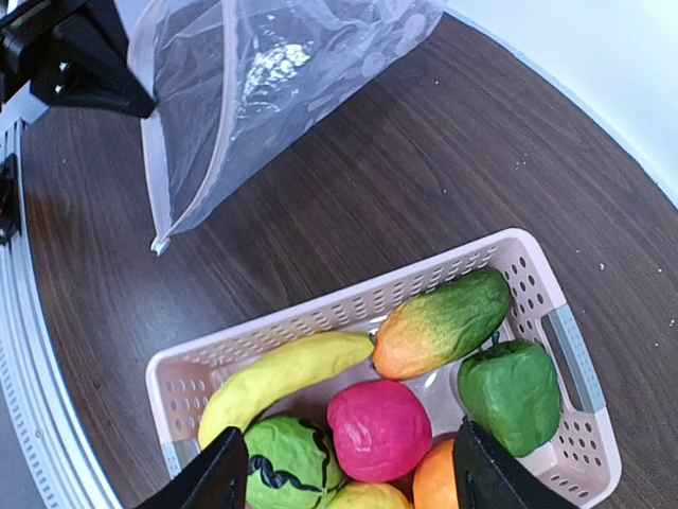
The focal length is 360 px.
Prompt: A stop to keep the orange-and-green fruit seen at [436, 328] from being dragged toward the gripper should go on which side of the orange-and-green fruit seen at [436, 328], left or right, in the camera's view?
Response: Left.

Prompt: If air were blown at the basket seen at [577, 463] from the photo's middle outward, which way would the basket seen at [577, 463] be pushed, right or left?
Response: Right.

